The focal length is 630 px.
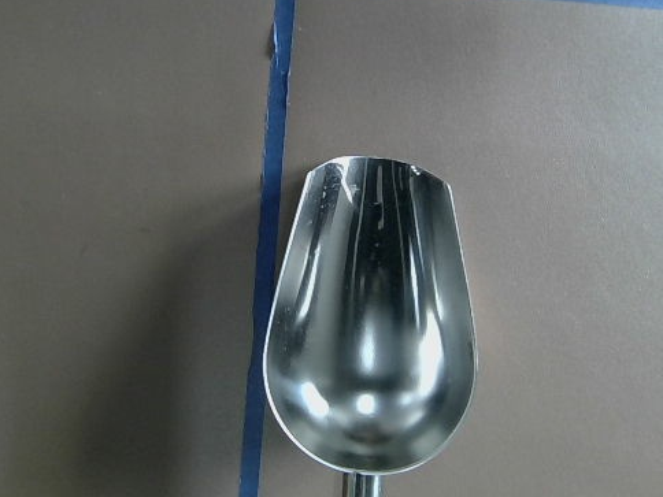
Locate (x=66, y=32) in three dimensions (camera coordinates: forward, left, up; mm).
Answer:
(306, 132, 108)

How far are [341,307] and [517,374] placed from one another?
106 mm

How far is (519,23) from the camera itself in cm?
32.3

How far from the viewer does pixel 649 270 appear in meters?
0.34

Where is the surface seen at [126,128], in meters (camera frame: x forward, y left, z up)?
(0.312, 0.103, 0.061)

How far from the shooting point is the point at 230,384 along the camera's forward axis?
0.33 meters

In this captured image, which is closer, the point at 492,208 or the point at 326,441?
the point at 326,441

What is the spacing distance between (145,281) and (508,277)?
0.19 meters

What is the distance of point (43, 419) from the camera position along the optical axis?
0.32 metres

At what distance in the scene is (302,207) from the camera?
30.5cm

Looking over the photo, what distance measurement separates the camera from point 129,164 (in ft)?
1.03

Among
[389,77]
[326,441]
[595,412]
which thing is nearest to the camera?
[326,441]

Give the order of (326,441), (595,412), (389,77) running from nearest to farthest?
1. (326,441)
2. (389,77)
3. (595,412)

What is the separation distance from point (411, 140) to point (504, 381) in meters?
0.14

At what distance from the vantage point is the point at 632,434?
34.6 cm

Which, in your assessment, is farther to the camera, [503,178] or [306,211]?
[503,178]

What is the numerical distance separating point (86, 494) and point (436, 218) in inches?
8.93

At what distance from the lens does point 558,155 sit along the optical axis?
0.33 m

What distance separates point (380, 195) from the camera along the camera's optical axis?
1.019 ft

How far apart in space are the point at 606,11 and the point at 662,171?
0.09m

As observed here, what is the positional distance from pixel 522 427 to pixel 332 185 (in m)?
0.16

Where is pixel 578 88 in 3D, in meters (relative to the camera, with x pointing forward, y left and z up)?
(0.328, -0.127, 0.083)

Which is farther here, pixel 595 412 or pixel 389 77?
pixel 595 412
